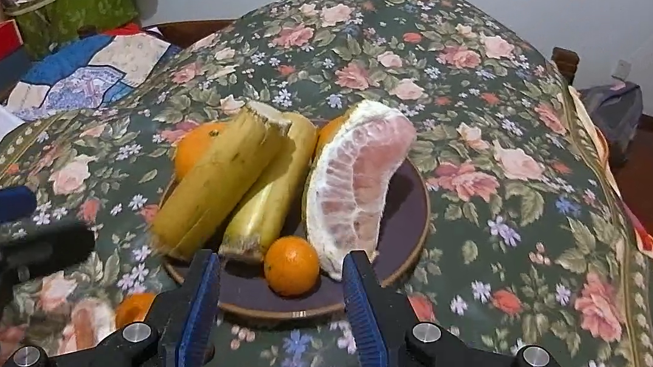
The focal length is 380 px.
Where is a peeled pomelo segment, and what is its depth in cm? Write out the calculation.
Location: (354, 166)
Edge pixels: (324, 269), (381, 103)
Apparent size = √((381 - 324)² + (269 - 103)²) = 176 px
Actual size ≈ 11.3 cm
Distance from the camera = focal length × actual size / apparent size = 380 × 11.3 / 176 = 24.4 cm
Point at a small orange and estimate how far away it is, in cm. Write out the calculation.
Location: (290, 265)
Edge pixels: (291, 236), (291, 296)
Apparent size = 296 - 236 = 60 px
Actual size ≈ 3.5 cm
Distance from the camera = focal length × actual size / apparent size = 380 × 3.5 / 60 = 22.2 cm
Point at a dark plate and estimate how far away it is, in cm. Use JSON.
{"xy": [246, 295], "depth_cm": 21.8}
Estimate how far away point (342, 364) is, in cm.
18.1
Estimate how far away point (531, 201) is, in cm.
25.3
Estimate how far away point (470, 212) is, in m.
0.254
